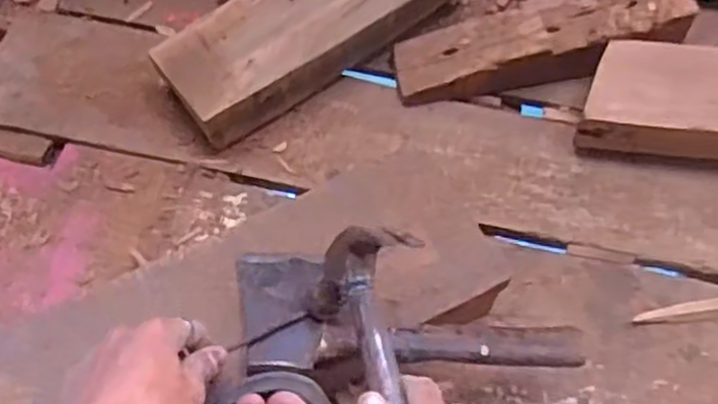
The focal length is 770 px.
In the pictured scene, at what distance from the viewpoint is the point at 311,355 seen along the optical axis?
57.2 cm

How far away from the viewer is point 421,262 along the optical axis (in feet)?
2.043

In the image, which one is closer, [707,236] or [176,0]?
[707,236]

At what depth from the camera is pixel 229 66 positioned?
2.312ft

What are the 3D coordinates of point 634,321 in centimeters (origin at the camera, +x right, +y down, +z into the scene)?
(24.1, 10.5, 69.5)

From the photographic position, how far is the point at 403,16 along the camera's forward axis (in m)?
0.781

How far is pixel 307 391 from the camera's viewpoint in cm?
55.8

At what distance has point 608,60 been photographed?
2.442 feet

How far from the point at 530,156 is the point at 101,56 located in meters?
0.460

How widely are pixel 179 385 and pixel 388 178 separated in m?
0.271

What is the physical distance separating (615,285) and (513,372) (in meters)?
0.127

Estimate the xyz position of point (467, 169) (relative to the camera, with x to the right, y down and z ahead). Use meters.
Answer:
(0.105, -0.032, 0.758)

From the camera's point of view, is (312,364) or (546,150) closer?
(312,364)

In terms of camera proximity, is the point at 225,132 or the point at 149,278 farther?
the point at 225,132

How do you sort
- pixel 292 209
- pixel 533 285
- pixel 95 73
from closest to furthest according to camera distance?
pixel 292 209, pixel 533 285, pixel 95 73

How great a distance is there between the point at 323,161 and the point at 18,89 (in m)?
0.333

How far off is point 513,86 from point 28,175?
1.626ft

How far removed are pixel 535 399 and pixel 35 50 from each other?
0.614 m

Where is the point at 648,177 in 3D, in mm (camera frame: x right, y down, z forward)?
(277, -24, 755)

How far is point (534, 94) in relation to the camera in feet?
2.604

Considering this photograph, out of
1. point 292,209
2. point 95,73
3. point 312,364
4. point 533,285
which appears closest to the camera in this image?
point 312,364

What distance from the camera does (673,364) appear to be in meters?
0.679

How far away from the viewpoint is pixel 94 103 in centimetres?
78.0
